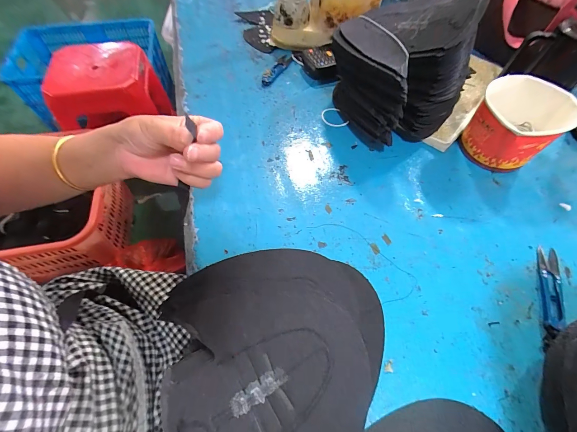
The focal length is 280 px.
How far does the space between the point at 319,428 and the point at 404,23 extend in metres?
0.504

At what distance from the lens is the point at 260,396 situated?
23.3cm

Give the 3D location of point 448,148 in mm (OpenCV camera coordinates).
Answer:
(249, -105, 430)

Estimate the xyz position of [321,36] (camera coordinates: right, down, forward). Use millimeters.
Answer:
(63, -342, 527)

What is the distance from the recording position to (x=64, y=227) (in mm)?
1002

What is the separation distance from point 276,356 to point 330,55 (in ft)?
1.653

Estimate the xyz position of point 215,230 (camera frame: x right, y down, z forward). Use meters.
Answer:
(-0.093, 0.019, 0.351)

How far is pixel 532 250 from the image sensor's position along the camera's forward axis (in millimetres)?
345

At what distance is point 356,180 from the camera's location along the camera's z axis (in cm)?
39.5

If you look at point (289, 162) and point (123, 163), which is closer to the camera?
point (123, 163)

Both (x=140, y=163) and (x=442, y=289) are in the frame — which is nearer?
(x=140, y=163)

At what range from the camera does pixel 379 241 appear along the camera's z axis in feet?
1.140

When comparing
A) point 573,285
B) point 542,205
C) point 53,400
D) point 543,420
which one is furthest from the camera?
point 542,205

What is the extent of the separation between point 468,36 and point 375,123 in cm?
13.8

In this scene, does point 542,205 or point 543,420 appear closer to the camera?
point 543,420

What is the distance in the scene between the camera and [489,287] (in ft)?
1.053

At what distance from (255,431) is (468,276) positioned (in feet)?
0.922

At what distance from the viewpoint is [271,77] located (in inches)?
19.51

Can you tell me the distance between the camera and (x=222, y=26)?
0.605m

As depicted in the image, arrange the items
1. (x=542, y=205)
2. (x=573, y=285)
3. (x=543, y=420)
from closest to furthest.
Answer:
(x=543, y=420) < (x=573, y=285) < (x=542, y=205)

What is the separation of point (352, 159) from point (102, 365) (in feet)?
1.311

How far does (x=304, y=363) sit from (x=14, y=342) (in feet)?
0.708

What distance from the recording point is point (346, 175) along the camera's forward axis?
398mm
